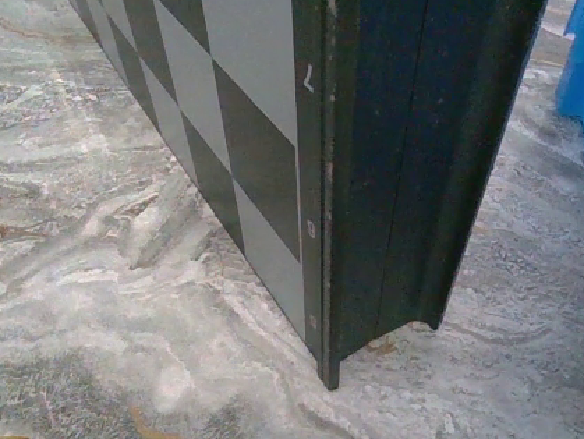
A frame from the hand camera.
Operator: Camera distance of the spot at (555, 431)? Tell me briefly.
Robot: Estimated at 5.9 in.
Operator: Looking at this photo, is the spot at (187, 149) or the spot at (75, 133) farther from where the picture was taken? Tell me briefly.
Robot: The spot at (75, 133) is farther.
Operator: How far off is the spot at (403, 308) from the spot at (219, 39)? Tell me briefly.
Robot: The distance is about 3.6 in.
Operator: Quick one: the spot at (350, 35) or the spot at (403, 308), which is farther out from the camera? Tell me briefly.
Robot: The spot at (403, 308).
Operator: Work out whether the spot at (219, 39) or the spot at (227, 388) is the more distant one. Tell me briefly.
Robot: The spot at (227, 388), by depth.
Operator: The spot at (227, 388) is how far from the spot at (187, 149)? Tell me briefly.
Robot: Roughly 3.6 in in a straight line.
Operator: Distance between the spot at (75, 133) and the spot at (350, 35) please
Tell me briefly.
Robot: They're about 7.8 in apart.
